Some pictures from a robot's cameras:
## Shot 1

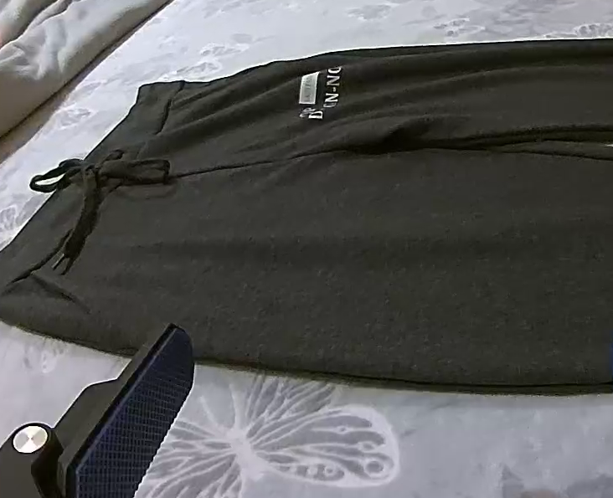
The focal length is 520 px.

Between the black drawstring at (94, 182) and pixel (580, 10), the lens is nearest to the black drawstring at (94, 182).
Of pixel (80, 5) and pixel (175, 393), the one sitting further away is pixel (80, 5).
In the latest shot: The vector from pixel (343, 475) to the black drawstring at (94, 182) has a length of 330 mm.
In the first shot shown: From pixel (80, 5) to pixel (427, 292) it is 992 mm.
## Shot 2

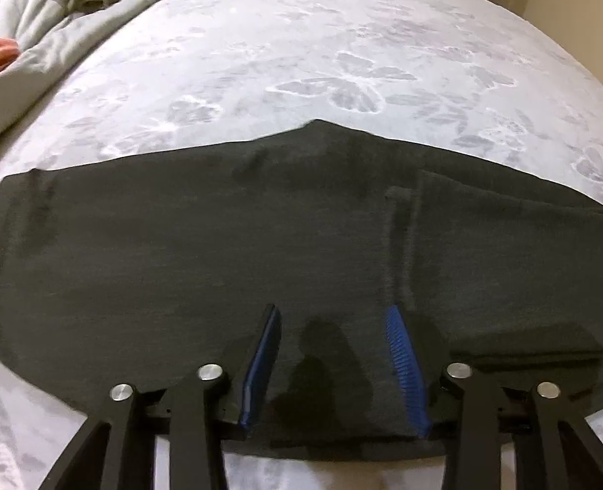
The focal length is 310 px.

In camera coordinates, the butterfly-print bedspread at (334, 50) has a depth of 349 mm.
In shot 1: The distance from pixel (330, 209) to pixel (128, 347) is 155 mm.
